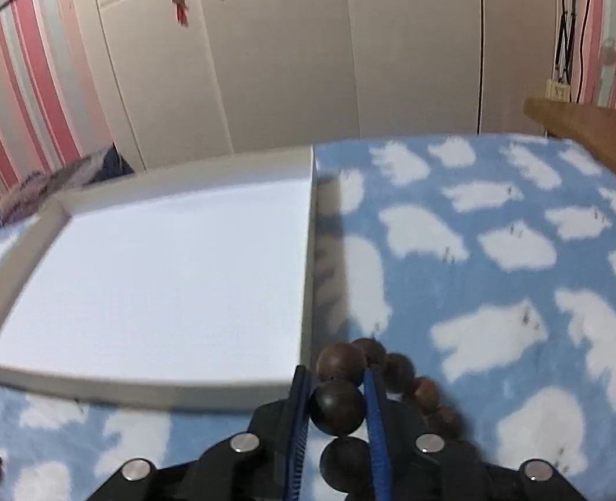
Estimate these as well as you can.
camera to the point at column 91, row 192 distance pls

The point at column 91, row 192 lies at roughly 0.363 m from the camera.

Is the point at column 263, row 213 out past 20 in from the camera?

No.

